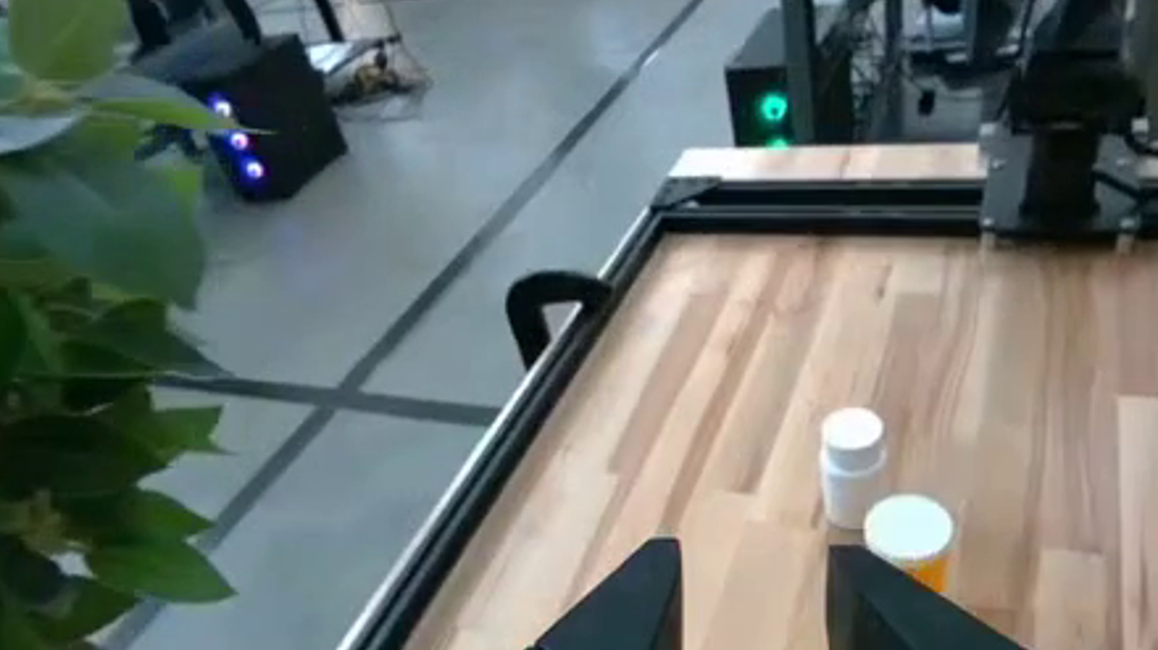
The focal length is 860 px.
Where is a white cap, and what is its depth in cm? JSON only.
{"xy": [906, 527], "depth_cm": 44.8}
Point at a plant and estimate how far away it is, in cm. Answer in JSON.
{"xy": [25, 267], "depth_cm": 15.9}
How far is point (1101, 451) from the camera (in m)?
0.547
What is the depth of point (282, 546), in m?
1.903
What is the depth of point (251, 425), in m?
2.285
